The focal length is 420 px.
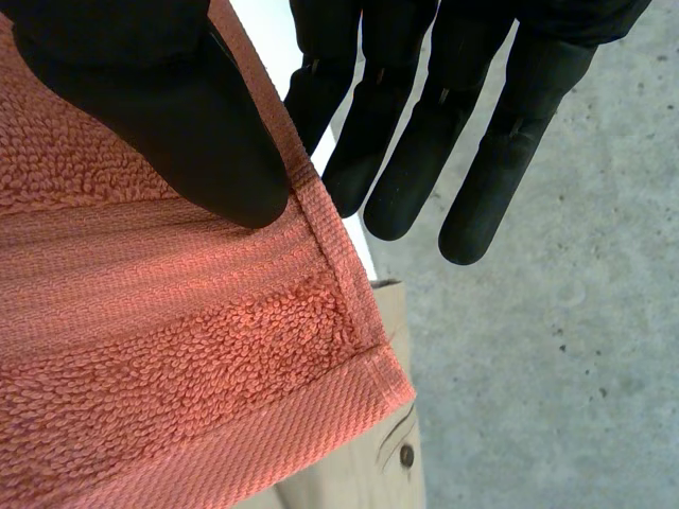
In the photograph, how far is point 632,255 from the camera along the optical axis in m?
0.481

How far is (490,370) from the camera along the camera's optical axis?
1.855ft

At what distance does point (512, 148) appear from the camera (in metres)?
0.117

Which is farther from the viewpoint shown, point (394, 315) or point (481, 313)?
point (481, 313)

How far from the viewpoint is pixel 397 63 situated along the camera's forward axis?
0.125 metres

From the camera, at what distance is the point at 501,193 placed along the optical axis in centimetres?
11.9

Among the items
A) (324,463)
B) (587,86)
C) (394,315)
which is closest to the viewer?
(324,463)

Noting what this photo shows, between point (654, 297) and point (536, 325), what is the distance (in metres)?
0.132

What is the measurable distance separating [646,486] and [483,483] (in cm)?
20.1

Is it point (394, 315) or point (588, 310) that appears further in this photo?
point (588, 310)

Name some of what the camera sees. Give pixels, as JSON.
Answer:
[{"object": "towel", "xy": [160, 351]}]

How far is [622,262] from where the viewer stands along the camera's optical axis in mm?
486

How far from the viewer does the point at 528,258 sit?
51.8cm

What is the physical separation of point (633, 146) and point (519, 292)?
0.207 metres

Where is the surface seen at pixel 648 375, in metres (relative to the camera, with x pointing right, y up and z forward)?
(0.381, -0.152, 0.504)

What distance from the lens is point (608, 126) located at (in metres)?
0.461

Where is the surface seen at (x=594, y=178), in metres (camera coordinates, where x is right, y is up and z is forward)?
(0.297, 0.083, 0.476)

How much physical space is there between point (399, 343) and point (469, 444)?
377mm
